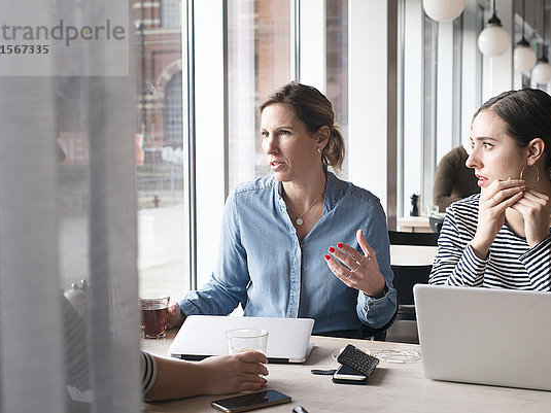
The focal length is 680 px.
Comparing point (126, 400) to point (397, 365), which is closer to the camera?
point (126, 400)

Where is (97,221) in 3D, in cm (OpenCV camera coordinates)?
(-21, 2, 78)

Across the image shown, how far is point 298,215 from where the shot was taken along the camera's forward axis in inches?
81.4

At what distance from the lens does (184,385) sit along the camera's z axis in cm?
130

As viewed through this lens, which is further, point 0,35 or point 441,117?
point 441,117

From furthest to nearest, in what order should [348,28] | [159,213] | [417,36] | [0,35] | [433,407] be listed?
1. [417,36]
2. [348,28]
3. [159,213]
4. [433,407]
5. [0,35]

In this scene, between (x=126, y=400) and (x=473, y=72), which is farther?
(x=473, y=72)

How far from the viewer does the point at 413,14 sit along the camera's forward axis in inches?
226

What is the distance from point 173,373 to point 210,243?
1.64m

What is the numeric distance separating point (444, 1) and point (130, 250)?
11.4ft

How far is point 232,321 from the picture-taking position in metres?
1.67

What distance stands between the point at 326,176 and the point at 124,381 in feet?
4.56

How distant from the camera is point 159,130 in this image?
2618mm

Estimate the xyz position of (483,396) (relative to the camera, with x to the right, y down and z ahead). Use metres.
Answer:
(0.39, 0.36, 1.28)

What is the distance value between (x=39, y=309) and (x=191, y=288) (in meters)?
2.20

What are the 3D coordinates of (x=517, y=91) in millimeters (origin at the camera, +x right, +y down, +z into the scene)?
(681, -324, 1895)

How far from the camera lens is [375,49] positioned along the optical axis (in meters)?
4.32

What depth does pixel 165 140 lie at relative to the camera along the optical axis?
8.76 ft

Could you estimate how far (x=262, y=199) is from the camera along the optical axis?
209 centimetres

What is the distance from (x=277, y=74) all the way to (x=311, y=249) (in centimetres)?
184

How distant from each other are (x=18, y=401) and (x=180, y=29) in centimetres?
222

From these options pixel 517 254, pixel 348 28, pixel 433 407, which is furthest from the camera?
pixel 348 28

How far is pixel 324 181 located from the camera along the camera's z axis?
2118 millimetres
